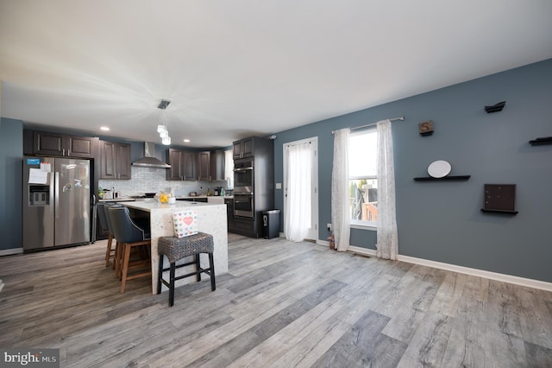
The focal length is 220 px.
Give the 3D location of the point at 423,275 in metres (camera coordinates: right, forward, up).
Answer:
(1.89, 2.80, -1.17)

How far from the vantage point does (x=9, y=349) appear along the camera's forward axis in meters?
1.58

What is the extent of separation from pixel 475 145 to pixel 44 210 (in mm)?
7123

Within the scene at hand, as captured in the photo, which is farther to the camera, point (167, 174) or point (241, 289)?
point (167, 174)

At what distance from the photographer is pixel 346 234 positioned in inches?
152

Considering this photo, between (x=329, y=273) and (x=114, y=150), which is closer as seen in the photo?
(x=329, y=273)

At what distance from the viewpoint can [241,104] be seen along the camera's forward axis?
11.6 ft

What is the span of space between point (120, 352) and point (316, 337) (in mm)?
1418

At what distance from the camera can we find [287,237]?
4789 mm

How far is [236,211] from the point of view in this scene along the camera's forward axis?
5434 millimetres

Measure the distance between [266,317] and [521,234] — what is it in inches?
119

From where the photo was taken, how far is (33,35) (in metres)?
1.88

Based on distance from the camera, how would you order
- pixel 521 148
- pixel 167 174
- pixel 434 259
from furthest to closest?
pixel 167 174 > pixel 434 259 > pixel 521 148

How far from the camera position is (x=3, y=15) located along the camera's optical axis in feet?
5.45

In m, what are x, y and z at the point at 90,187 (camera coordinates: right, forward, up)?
(-3.98, 4.66, -0.06)

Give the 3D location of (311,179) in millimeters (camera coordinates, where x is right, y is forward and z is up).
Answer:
(744, 4523, 99)

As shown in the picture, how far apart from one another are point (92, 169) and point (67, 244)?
164 centimetres

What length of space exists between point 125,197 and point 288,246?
4516mm

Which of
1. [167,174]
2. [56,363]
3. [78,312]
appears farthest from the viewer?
[167,174]

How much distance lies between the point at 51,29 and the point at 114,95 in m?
1.28

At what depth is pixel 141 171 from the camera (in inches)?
238

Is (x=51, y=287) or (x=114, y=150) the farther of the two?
(x=114, y=150)

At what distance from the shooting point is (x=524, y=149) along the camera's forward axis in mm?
2492
